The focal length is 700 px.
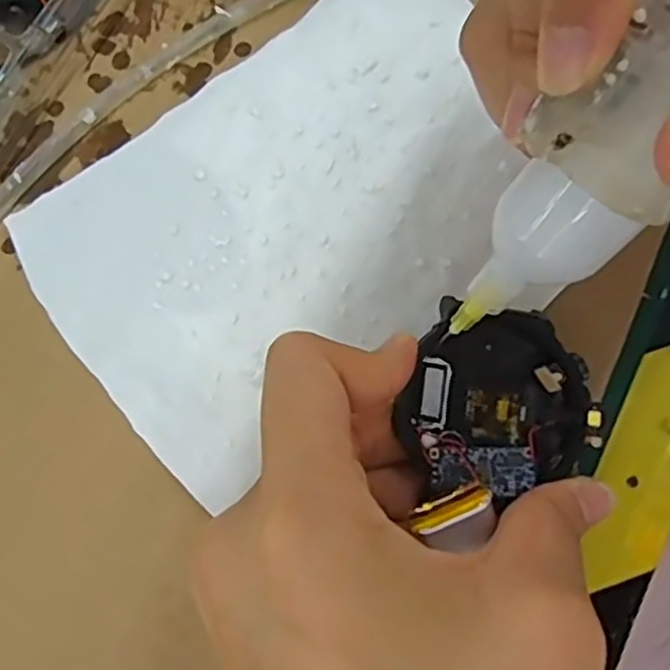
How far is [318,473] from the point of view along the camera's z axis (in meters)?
0.139

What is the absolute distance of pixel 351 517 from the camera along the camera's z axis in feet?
0.449

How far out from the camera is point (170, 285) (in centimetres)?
21.1

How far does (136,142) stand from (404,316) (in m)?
0.102

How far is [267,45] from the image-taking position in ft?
0.744

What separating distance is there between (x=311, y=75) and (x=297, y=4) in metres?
0.029

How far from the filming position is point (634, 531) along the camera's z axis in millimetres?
209

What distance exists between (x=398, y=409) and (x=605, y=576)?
0.075 m

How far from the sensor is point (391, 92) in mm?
224

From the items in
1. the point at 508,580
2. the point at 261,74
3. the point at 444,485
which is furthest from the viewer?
the point at 261,74

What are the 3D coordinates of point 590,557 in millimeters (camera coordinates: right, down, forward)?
(68, 60, 207)

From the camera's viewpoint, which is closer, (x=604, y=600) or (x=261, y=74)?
(x=604, y=600)

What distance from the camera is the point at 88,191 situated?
0.704ft

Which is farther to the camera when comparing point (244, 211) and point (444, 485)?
point (244, 211)

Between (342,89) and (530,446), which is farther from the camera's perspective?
(342,89)

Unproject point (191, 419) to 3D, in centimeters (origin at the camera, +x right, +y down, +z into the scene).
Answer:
(-4.3, 2.4, 20.2)

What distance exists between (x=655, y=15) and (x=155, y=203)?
0.146 meters

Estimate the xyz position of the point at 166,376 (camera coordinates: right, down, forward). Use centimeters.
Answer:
(-5.1, 1.2, 20.4)

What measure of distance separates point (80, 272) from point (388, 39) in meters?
0.125

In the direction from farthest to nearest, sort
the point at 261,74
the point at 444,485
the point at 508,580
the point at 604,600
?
the point at 261,74
the point at 604,600
the point at 444,485
the point at 508,580

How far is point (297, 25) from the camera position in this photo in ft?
0.751

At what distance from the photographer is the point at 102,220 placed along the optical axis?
0.212 meters
